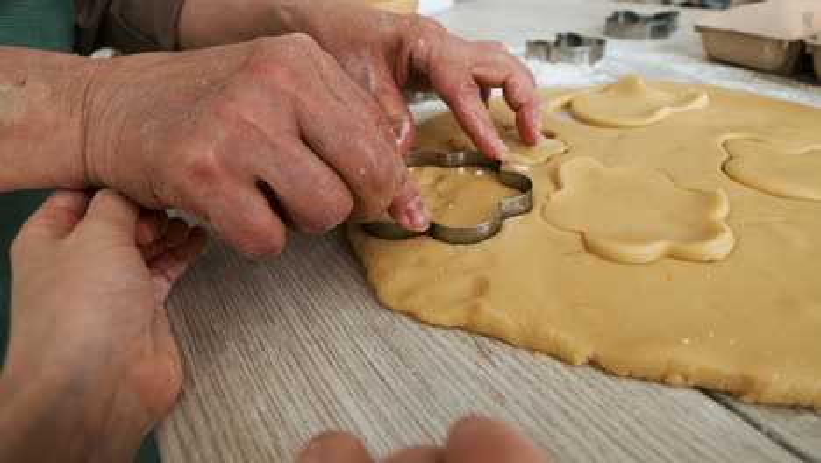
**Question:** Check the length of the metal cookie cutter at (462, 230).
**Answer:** 0.069 metres

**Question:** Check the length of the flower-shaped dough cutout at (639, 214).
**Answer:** 0.074 metres

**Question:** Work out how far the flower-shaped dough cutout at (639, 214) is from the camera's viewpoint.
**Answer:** 0.273 metres

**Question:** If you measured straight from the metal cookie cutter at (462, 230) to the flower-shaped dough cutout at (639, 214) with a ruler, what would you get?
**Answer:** 0.070 metres

